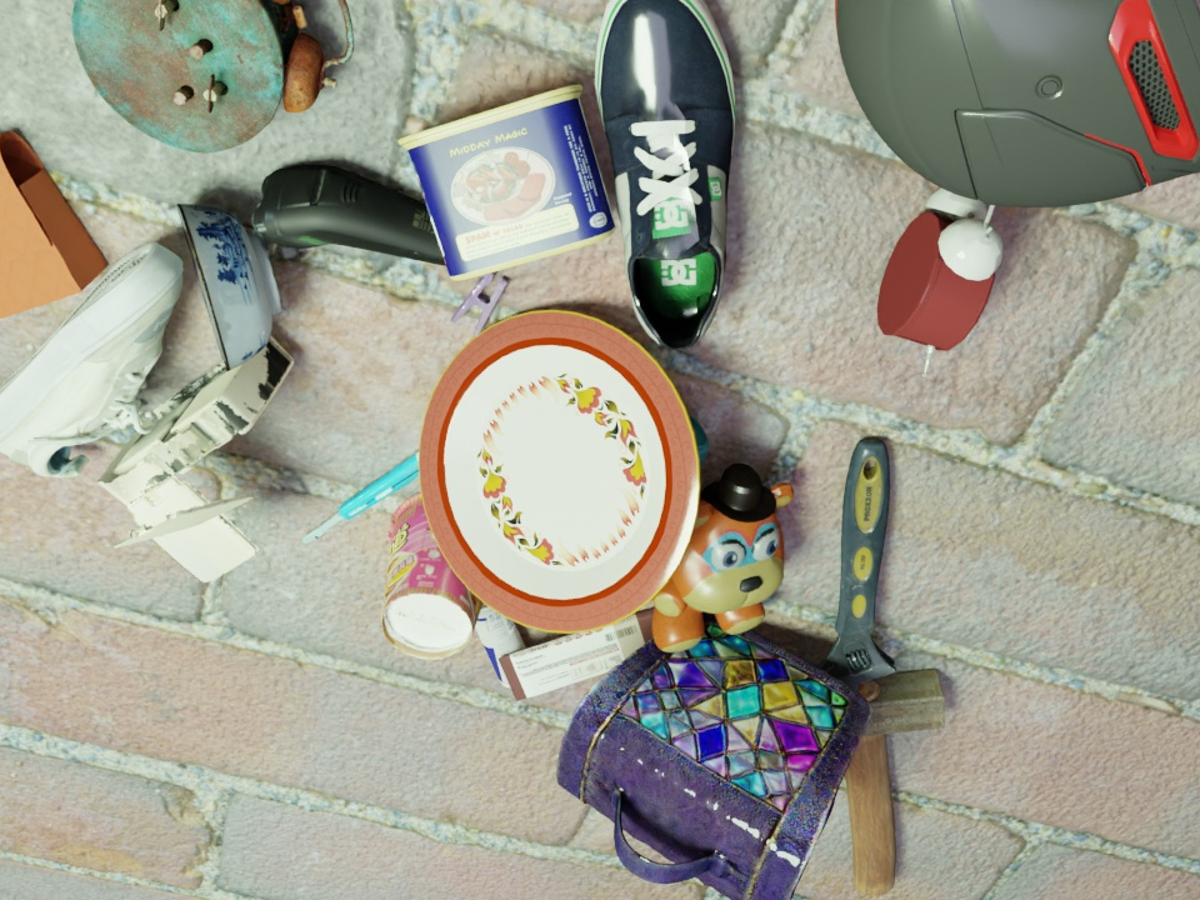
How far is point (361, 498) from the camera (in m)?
0.911
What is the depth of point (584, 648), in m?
0.989
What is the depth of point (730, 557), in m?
0.844
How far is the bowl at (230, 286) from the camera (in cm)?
76.2
